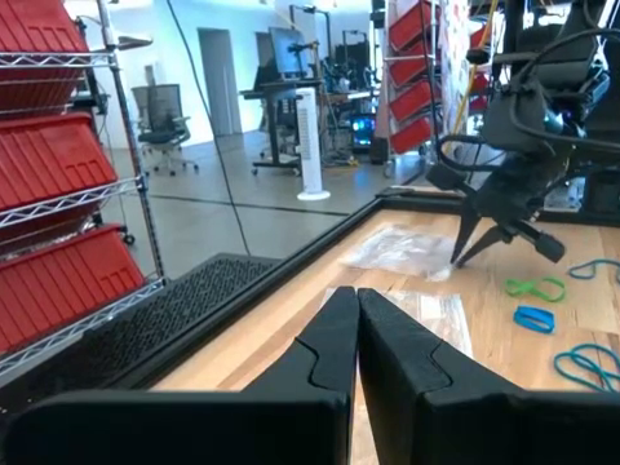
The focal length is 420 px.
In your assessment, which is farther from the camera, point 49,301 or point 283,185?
point 283,185

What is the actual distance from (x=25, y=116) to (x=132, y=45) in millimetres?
348

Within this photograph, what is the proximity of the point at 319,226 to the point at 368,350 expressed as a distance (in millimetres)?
2964

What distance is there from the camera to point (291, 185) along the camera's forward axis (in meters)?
4.331

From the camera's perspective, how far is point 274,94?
4287 mm

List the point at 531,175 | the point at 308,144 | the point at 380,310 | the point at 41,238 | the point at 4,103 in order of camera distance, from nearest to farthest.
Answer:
the point at 380,310, the point at 531,175, the point at 4,103, the point at 41,238, the point at 308,144

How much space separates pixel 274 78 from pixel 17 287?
12.284ft

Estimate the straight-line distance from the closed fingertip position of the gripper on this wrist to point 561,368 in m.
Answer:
0.324

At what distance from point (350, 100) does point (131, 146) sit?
4082 mm

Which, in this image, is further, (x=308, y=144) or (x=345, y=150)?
(x=345, y=150)

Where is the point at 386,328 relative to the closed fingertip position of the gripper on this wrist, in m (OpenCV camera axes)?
(0.002, -0.002, -0.030)

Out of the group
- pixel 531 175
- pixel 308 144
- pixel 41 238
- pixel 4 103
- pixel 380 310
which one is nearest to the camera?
pixel 380 310

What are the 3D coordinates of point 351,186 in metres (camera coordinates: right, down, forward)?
(0.413, -0.447, 4.094)

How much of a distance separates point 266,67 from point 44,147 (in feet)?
11.709

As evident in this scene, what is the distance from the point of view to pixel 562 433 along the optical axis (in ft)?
0.115

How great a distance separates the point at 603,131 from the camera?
0.582m

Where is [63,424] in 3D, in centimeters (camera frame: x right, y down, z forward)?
(-2.1, 1.6, 3.5)

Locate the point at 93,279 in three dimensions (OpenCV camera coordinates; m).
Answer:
(-0.625, 0.136, 1.217)

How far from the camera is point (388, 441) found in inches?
2.95

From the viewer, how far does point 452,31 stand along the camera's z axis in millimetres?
3543

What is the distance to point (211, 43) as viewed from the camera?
5280 millimetres

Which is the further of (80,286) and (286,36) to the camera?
(286,36)

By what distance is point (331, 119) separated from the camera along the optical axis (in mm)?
5091

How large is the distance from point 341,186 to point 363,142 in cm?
107.9

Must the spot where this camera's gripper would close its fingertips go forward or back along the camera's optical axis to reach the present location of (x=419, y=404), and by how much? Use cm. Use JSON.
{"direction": "back", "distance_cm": 5.0}

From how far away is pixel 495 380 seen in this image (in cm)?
6.0

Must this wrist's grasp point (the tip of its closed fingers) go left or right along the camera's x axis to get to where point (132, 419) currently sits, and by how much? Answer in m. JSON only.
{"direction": "left", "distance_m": 0.028}
